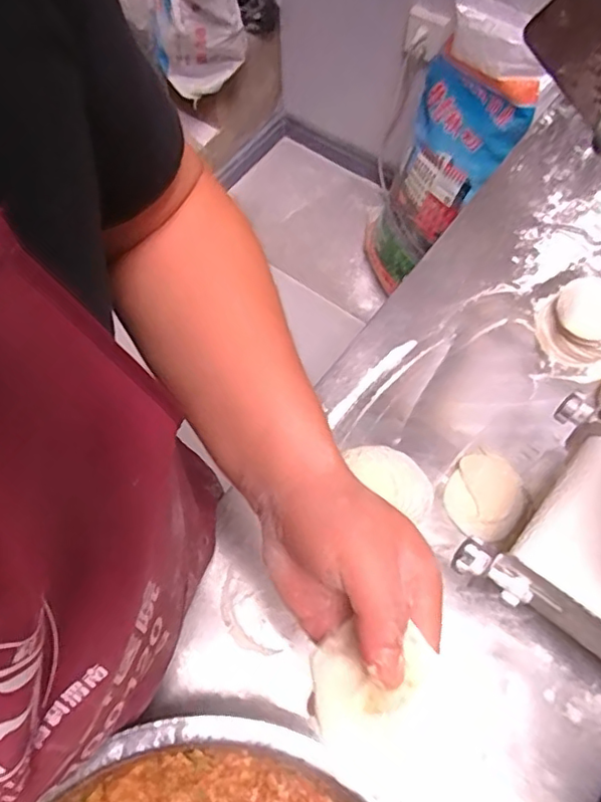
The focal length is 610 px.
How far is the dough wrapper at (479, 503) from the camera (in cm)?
57.1
